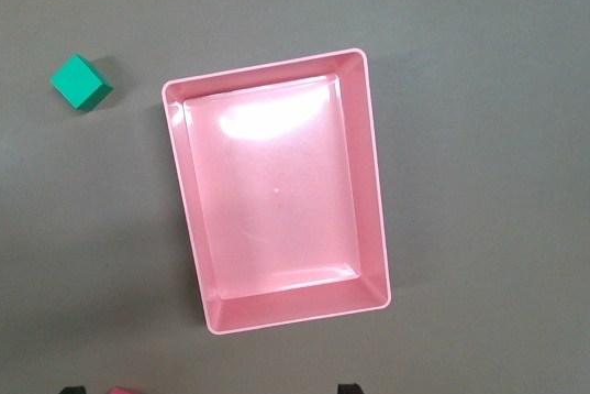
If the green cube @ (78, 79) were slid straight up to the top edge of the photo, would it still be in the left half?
yes

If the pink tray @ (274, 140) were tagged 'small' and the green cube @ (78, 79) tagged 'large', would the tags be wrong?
yes

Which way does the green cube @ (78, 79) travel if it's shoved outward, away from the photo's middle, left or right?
left

